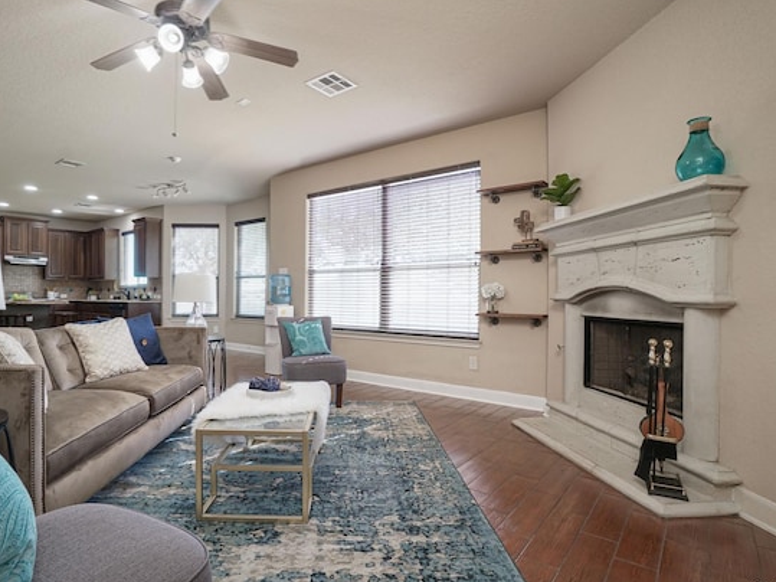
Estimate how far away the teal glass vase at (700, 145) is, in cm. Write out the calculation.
Edges: (700, 116), (700, 176)
Actual size ≈ 31.0 cm
Apparent size = 176 - 116 = 60 px
Focal length ≈ 410 px
Distance from the camera = focal length · actual size / apparent size = 410 · 31.0 / 60 = 211.8 cm
